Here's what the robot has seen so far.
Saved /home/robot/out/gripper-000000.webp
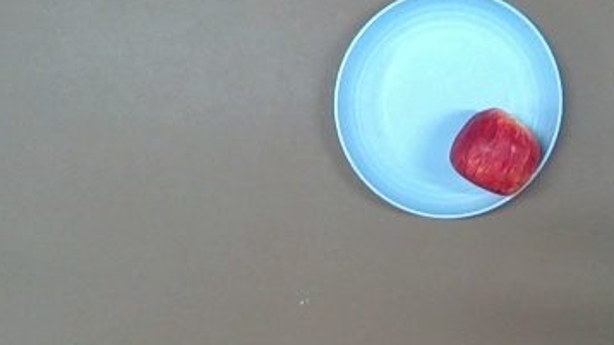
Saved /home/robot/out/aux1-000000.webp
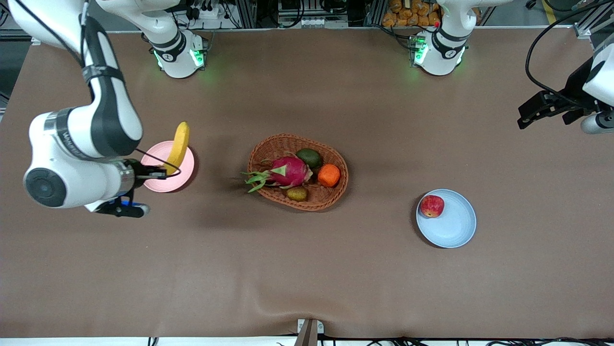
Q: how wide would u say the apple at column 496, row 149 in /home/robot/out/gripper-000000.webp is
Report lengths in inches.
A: Approx. 2.8 inches
